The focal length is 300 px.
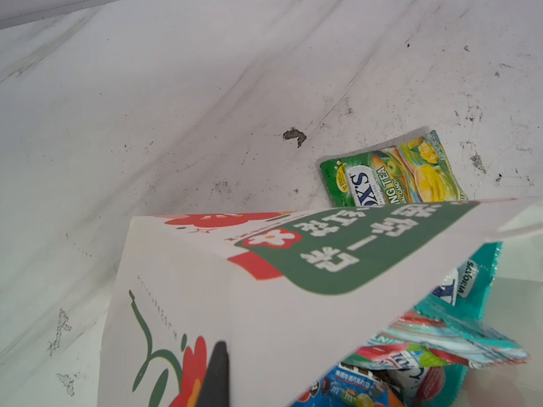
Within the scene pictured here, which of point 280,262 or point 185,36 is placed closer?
point 280,262

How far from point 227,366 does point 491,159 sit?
19.83 inches

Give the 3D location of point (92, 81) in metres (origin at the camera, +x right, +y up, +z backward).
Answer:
(-0.255, 0.162, -0.393)

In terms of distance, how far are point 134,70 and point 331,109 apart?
0.942 ft

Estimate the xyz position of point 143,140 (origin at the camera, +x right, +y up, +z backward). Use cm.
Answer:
(-17.5, 8.0, -39.0)

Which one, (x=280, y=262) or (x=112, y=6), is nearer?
(x=280, y=262)

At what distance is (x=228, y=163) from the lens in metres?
0.403

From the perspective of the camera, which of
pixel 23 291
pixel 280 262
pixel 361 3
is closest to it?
pixel 280 262

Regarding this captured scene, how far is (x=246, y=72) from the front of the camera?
0.431m

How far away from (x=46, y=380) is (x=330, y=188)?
1.315 ft

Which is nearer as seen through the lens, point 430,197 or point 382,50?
point 430,197

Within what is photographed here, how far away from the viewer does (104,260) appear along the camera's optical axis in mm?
356

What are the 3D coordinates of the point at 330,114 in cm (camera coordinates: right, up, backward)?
(8.0, 12.0, -43.9)

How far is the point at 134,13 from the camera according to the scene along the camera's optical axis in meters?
0.421

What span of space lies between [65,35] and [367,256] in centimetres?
50.9

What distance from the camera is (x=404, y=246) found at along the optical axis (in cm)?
10.5

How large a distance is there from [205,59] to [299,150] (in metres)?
0.186

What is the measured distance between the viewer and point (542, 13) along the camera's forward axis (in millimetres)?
527

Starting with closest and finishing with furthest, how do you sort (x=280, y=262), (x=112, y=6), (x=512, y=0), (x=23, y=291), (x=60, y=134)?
1. (x=280, y=262)
2. (x=23, y=291)
3. (x=60, y=134)
4. (x=112, y=6)
5. (x=512, y=0)

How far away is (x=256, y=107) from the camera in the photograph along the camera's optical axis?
0.424 m

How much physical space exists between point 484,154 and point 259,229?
1.462 feet

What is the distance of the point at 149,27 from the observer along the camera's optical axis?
42.0cm

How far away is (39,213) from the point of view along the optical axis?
353 mm
